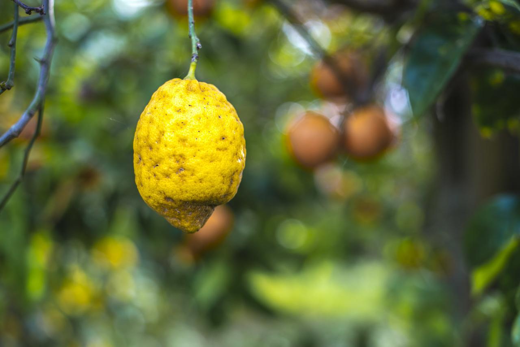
> How wide is the dark green leaf at (436, 57), so I know how far to open the claw (cm)? Reply in plain English.
From the image, the width of the dark green leaf at (436, 57) is estimated at 4.1 centimeters.
> Is the breadth of the lemon at (189, 152) smaller than 3.9 centimeters? (Y/N)
N
> From where this photo was taken, how far away is the lemon at (189, 152) (cm)? Reply in plain English.
In camera coordinates, the lemon at (189, 152) has a depth of 47.6 centimeters.
> If I drew a straight line from the lemon at (189, 152) to the dark green leaf at (436, 57), how long would it be (cm)? Reply in plain English.
The vector from the lemon at (189, 152) to the dark green leaf at (436, 57) has a length of 23.1 centimeters.
